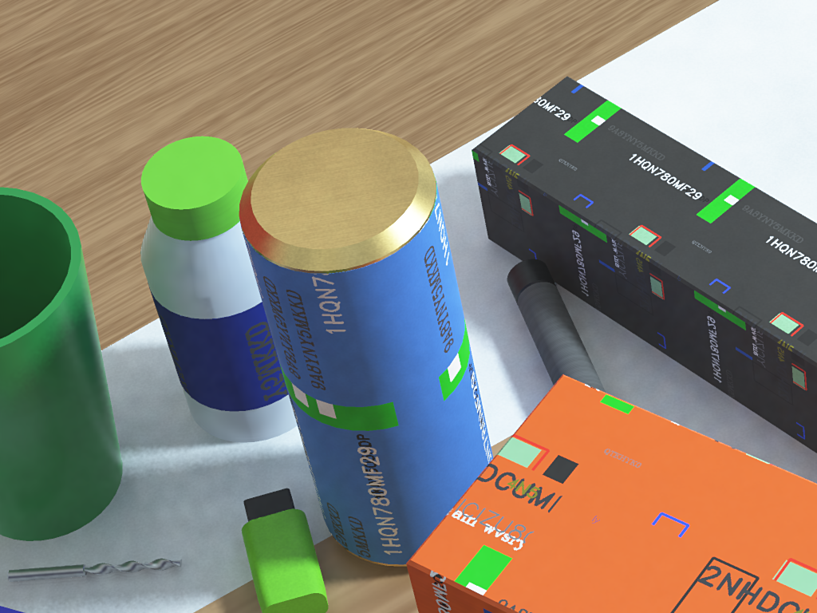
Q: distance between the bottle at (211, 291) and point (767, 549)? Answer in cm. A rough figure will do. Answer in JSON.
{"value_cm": 27}
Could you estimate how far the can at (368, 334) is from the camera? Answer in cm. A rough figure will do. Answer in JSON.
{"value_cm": 72}
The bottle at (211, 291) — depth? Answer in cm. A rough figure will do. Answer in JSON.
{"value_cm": 79}
